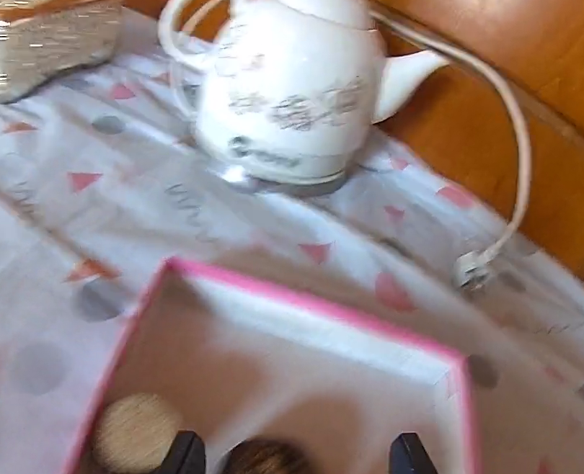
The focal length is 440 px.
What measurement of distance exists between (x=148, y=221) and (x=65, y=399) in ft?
0.46

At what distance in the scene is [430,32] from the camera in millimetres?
402

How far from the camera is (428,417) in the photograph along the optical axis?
0.24 meters

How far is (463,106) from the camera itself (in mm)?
417

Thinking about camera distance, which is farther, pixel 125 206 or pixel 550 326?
pixel 550 326

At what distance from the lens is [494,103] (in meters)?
0.40

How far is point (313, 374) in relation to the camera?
239 mm

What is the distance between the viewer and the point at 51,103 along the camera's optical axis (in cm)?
37.4

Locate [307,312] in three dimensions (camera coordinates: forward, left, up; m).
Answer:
(0.246, -0.009, -0.042)

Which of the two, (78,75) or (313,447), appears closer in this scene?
(313,447)

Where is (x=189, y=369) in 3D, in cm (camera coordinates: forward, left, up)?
(21.6, 5.3, -6.7)

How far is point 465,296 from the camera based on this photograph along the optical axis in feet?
1.17

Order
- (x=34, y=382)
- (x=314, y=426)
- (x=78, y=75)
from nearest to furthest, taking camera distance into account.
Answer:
1. (x=34, y=382)
2. (x=314, y=426)
3. (x=78, y=75)

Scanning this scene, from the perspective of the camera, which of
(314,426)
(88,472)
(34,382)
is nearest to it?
(88,472)

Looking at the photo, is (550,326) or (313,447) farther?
(550,326)

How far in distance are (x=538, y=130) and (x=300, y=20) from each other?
0.26m

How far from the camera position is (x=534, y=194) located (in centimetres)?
41.7

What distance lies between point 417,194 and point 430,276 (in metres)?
0.14

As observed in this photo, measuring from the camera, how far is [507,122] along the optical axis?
0.40 meters

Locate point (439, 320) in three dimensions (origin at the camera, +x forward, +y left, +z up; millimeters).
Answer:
(310, -109, -59)

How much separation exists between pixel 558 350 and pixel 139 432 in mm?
366

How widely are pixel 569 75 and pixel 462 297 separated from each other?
24.8cm

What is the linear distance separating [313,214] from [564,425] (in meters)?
0.27
